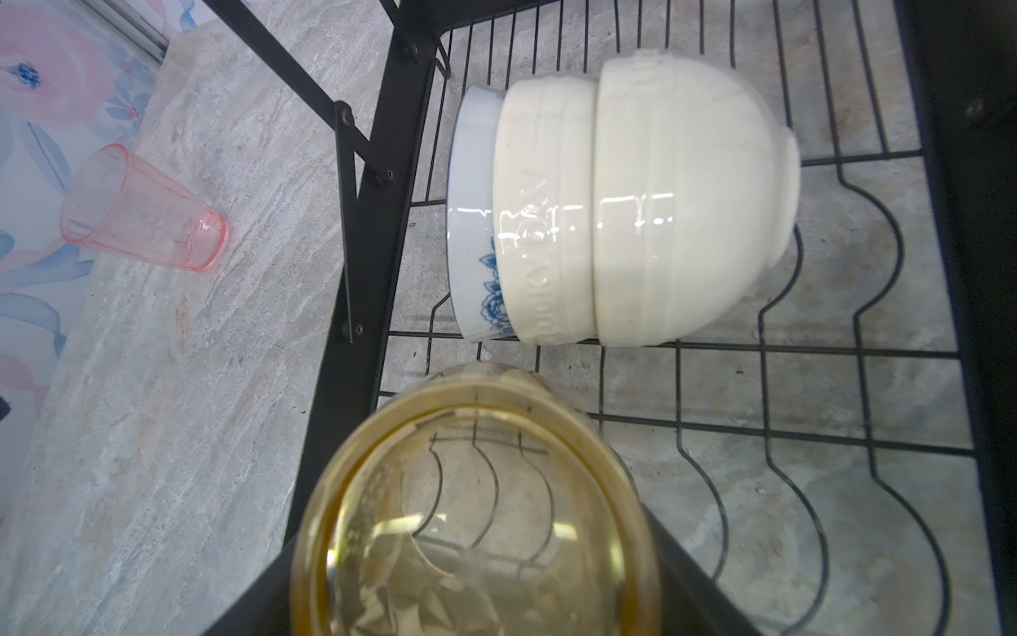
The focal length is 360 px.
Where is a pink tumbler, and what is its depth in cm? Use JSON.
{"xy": [128, 213], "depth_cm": 27.9}
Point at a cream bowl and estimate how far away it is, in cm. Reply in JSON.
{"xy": [697, 168], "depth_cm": 10.8}
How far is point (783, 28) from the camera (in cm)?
22.1
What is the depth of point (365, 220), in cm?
21.4
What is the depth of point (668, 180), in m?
0.109
